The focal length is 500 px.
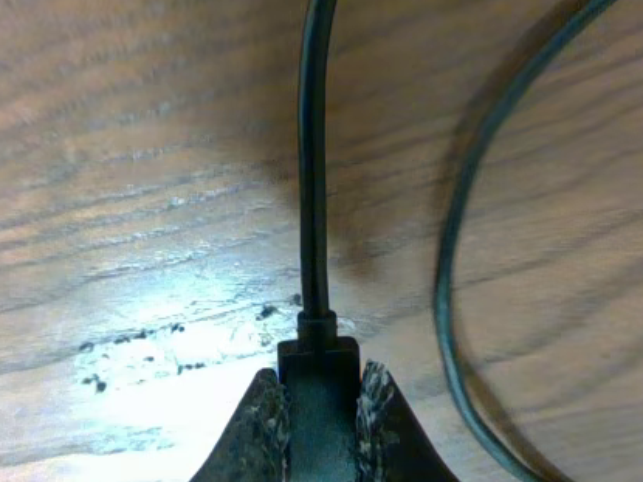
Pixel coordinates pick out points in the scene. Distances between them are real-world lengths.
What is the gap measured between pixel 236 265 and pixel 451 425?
3.17 inches

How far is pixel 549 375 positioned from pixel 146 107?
13.4 cm

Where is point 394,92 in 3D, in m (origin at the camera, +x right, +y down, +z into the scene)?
(0.018, -0.037, 0.125)

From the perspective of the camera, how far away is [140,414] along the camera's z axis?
0.147 m

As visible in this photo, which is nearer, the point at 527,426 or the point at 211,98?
the point at 211,98

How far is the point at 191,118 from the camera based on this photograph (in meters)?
0.125

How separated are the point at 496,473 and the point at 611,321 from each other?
58 mm

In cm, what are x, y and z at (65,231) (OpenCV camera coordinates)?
(-6.8, -0.3, 13.2)

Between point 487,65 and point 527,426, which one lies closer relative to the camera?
point 487,65

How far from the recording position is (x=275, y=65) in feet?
0.402

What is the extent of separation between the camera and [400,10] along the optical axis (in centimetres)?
12.0

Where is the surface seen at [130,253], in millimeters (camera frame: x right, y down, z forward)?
(-51, 3, 134)

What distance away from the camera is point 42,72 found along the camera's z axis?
0.121 m

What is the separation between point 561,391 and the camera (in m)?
0.150

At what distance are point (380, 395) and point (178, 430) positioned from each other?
3.77 inches

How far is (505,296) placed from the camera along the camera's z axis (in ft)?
0.463

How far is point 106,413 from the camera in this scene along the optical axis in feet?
0.482

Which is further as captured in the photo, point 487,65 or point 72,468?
point 72,468

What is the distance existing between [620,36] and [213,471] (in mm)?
133

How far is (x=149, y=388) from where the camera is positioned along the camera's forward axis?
5.71 inches

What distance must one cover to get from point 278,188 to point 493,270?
0.206 feet
